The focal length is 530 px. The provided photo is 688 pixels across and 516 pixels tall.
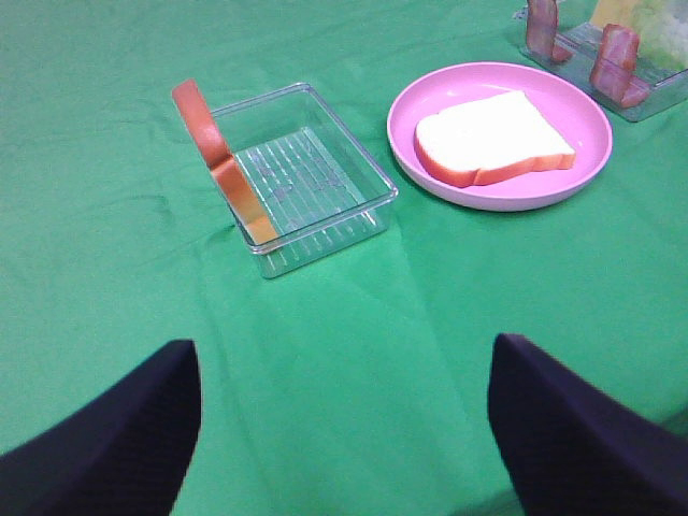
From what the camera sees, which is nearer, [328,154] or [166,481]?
[166,481]

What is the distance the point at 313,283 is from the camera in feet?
1.444

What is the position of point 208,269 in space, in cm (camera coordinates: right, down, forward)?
(-11.5, 3.0, 45.5)

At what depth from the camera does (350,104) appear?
604 millimetres

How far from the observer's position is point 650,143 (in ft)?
1.746

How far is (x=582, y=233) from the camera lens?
0.460m

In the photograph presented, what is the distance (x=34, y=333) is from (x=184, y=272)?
121 mm

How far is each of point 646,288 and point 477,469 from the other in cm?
20.4

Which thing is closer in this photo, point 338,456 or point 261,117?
point 338,456

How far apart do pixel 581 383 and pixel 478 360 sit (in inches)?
12.02

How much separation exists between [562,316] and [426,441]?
147mm

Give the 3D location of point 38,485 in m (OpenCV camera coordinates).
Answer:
(-0.037, 0.031, 0.066)

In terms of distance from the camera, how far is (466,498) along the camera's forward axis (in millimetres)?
328

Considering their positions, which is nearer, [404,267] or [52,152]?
[404,267]

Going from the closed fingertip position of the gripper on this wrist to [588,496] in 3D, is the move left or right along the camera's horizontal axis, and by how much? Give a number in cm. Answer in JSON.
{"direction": "right", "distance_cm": 3.6}

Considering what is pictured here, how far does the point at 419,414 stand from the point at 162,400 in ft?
0.963

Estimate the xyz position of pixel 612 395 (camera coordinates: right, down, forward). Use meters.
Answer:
(0.185, 0.110, 0.366)

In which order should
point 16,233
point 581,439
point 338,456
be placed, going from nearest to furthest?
1. point 581,439
2. point 338,456
3. point 16,233

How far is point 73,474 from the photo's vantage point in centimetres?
6.9

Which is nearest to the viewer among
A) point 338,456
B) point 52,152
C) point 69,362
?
point 338,456

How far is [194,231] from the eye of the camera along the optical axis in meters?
0.486

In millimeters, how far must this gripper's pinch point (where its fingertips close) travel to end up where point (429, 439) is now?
260

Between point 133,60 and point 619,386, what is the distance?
652 millimetres

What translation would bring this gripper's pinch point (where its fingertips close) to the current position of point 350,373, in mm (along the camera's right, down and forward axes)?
(7, 69, 264)

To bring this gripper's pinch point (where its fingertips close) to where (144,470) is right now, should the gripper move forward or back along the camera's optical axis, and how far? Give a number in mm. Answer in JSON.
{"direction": "back", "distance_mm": 30}

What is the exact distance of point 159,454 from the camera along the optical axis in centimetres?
9.7

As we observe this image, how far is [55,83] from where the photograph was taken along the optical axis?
664 mm
